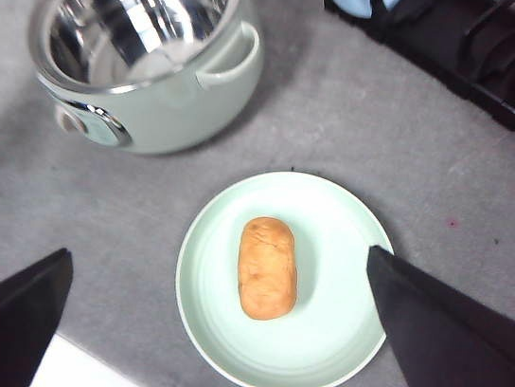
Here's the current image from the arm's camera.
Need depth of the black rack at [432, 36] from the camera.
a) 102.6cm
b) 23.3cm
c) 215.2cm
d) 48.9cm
d

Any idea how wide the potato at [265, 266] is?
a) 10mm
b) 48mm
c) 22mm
b

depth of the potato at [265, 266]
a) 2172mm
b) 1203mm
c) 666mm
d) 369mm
d

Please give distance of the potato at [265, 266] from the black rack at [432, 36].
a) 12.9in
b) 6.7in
a

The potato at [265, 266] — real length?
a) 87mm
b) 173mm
a

